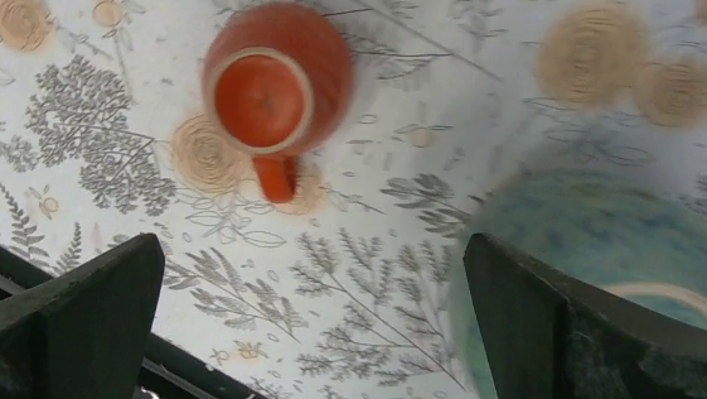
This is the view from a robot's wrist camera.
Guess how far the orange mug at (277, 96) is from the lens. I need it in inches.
7.6

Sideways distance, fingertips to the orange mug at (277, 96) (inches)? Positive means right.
-0.5

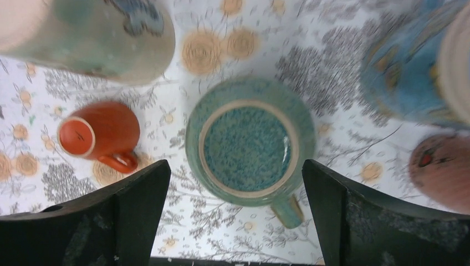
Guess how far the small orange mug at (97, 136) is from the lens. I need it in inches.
8.5

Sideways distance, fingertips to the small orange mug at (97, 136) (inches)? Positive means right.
-5.0

